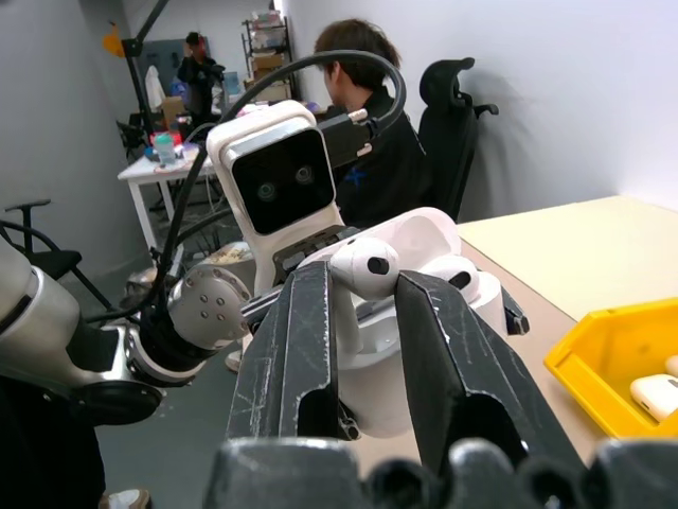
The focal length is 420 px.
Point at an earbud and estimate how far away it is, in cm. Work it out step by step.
Pixel: (458, 270)
Opposite edges: (435, 259), (479, 288)
Apparent size = √((479 - 435)² + (288 - 259)²) = 53 px
True size ≈ 1.5 cm
Depth = focal length · true size / apparent size = 420 · 1.5 / 53 = 11.9 cm
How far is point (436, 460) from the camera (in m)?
0.07
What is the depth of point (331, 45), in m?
1.15
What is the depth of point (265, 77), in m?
0.21
